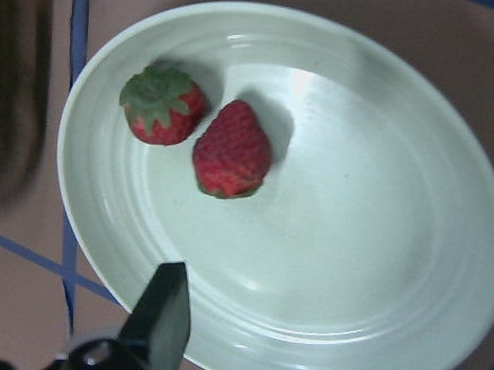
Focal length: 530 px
**Sideways move to line up with the plate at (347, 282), please. Use millimetres.**
5 mm right

**vertical offset, wrist-cam image, gripper line to the plate
Use millimetres.**
42 mm down

